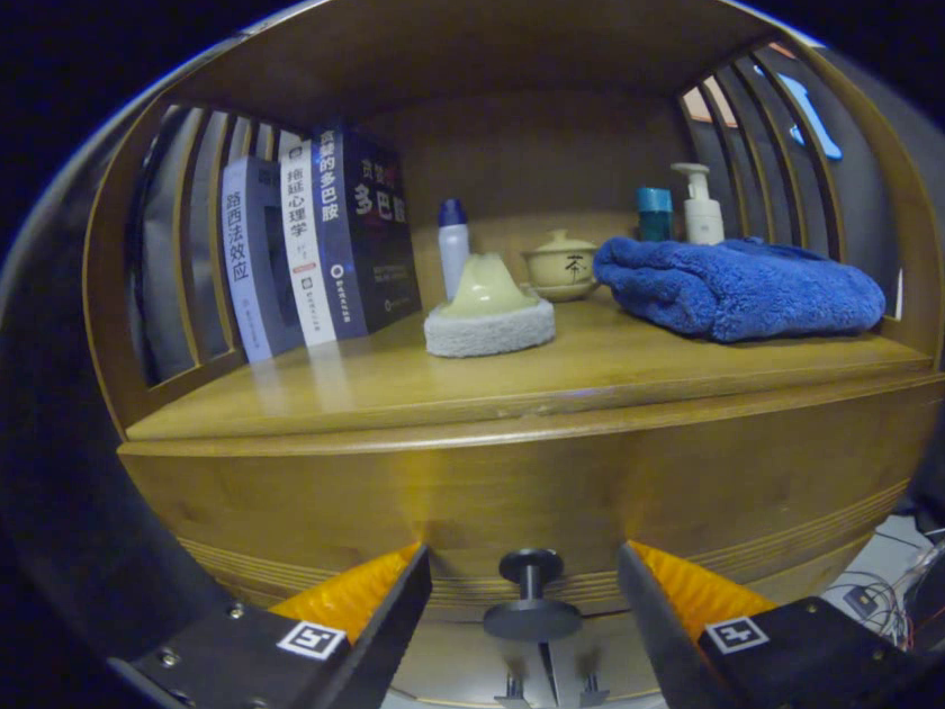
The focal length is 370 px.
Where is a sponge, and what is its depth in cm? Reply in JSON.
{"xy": [489, 311], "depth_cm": 18.0}
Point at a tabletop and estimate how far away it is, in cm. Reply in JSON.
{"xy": [340, 413], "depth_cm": 13.2}
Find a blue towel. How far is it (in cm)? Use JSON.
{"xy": [739, 285], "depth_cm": 14.9}
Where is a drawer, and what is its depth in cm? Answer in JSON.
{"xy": [531, 501], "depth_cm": 12.9}
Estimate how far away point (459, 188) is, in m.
0.374
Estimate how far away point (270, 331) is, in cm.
27.1
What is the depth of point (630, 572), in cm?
12.0
